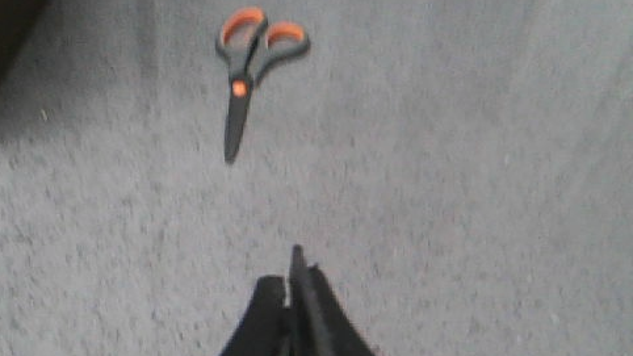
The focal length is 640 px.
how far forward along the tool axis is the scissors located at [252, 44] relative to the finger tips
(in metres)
0.443 m

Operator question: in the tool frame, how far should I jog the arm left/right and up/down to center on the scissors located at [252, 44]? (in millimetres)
left 31 mm / down 39 mm

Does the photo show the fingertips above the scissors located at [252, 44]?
no

